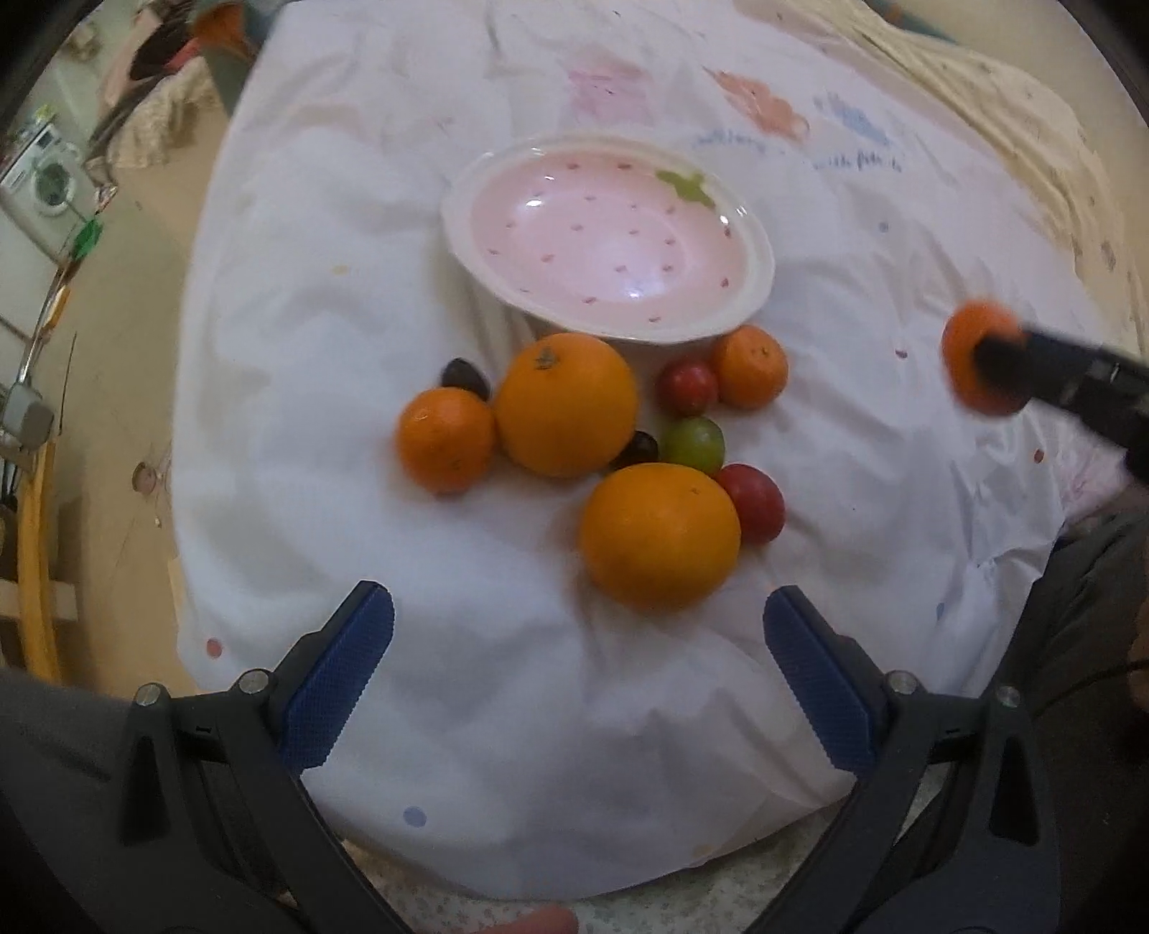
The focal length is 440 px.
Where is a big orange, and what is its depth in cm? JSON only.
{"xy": [660, 537], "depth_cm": 14.8}
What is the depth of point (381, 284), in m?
0.216
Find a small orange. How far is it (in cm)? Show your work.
Location: (444, 436)
Opposite edges: (445, 387), (445, 493)
Size in pixels = 493 - 387 = 106 px
Actual size ≈ 4.3 cm
Depth = focal length × actual size / size in pixels = 440 × 4.3 / 106 = 17.8 cm
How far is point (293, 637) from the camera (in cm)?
15.1
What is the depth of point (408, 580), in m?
0.165
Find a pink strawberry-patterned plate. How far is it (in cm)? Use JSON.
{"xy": [604, 235], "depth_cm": 25.8}
